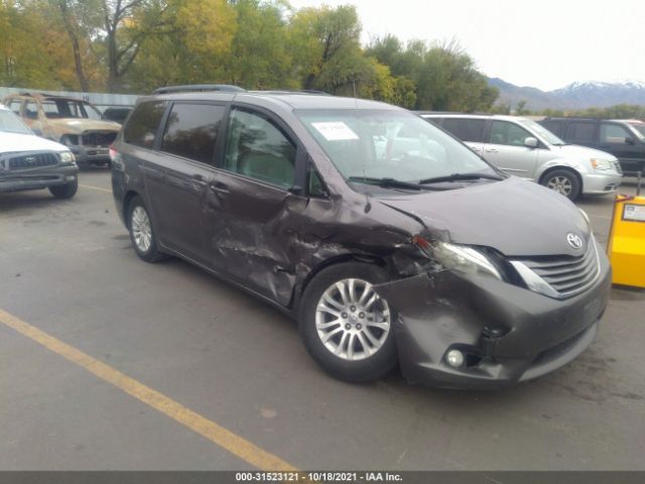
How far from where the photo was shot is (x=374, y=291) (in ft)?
10.7

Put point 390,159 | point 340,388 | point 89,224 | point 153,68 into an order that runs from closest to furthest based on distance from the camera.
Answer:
point 340,388 → point 390,159 → point 89,224 → point 153,68

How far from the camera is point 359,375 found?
3.40 meters

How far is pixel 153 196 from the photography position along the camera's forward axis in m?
5.39

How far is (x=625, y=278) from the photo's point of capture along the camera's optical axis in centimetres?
539

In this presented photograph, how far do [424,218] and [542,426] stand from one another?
1366 millimetres

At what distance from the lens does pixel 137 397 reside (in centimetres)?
331

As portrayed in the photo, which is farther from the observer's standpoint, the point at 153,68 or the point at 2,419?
the point at 153,68

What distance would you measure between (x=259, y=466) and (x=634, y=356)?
2867mm

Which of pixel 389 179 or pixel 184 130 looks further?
pixel 184 130

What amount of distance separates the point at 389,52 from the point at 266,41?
59.5ft

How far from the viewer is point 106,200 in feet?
32.2

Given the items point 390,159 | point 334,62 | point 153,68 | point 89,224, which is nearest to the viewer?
point 390,159

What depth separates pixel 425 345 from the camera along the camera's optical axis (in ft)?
9.91

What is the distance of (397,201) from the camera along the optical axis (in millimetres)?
3412

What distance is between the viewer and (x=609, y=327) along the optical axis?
14.6ft

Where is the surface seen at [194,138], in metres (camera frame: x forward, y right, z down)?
(4.94, -1.18, -0.95)

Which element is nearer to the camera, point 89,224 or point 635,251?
point 635,251

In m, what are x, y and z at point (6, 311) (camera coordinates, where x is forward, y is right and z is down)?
(4.60, -2.70, 0.59)

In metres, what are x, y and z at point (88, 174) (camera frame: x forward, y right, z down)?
(13.27, -5.78, -1.65)

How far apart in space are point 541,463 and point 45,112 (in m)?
13.9

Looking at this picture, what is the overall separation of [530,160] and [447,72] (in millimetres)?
43288

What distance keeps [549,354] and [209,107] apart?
11.3ft
